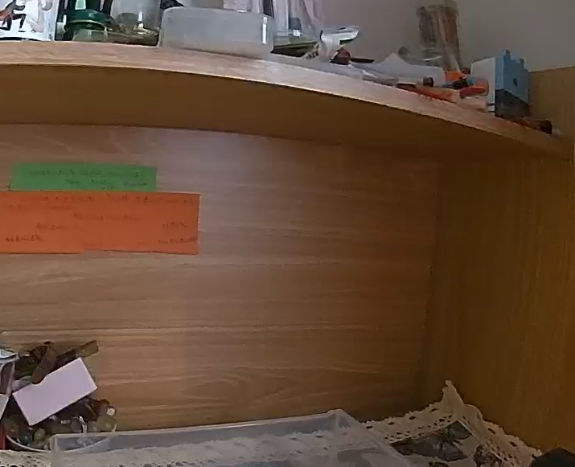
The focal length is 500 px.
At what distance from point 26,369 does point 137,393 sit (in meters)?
0.132

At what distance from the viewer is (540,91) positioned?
47.3cm

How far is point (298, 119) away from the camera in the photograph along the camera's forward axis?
0.417 m

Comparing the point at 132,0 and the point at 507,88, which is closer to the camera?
the point at 132,0

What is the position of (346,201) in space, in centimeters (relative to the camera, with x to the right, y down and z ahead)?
(6.8, -3.8, 57.3)

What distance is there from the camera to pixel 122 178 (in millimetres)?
461

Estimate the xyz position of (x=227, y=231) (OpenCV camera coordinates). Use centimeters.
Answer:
(-6.2, -0.3, 51.3)

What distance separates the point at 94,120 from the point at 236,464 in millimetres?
352

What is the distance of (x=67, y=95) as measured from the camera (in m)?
0.318

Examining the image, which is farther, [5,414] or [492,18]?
[492,18]

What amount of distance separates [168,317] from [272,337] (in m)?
0.122

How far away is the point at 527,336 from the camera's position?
0.476 meters

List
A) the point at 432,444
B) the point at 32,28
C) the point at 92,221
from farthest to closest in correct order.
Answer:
the point at 432,444
the point at 92,221
the point at 32,28

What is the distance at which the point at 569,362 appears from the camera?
42.2cm

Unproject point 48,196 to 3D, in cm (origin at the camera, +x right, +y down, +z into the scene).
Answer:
(-22.2, -4.2, 43.0)

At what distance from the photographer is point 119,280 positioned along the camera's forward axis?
466 millimetres

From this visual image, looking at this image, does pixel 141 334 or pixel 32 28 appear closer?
pixel 32 28

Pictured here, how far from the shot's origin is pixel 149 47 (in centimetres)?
26.0

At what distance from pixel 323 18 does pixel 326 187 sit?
7.60 inches

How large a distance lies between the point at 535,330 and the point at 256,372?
31.4cm

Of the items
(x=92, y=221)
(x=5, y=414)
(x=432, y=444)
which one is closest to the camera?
(x=5, y=414)

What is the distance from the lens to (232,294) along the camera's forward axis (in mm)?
520

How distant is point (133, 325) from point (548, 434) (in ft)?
1.464
